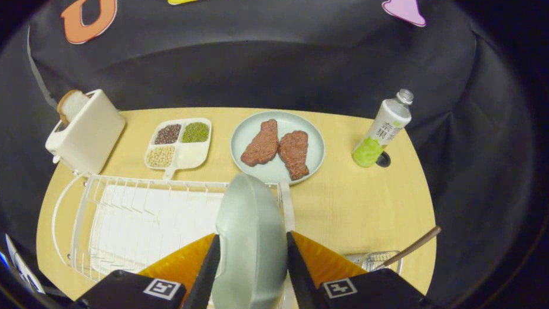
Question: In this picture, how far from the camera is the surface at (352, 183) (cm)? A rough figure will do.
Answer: 40

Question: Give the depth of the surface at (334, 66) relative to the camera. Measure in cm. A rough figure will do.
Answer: 50

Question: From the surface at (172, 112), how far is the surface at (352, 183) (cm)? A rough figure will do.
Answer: 55

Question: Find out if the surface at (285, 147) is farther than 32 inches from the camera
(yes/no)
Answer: no

